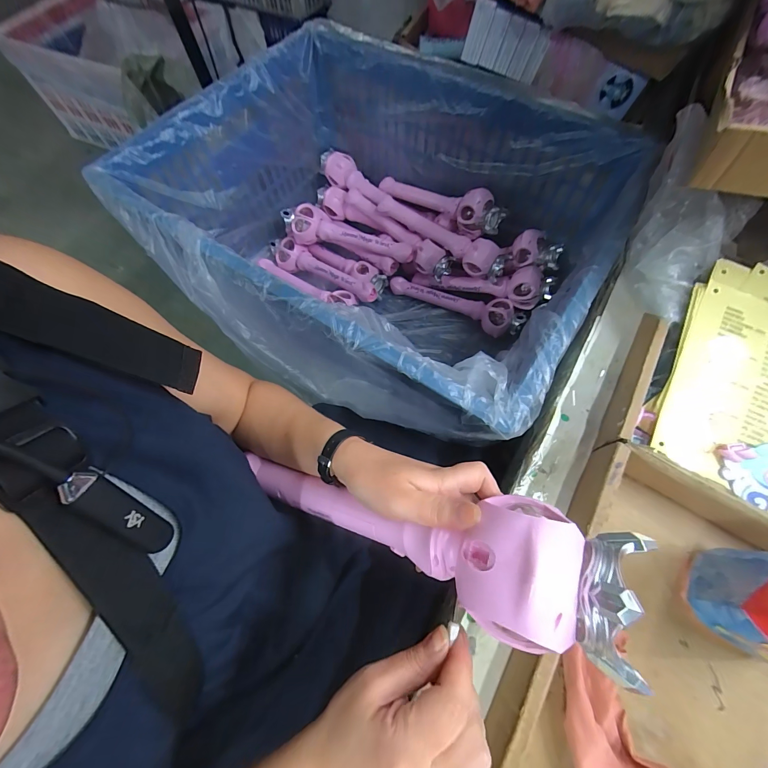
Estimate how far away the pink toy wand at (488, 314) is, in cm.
87.9
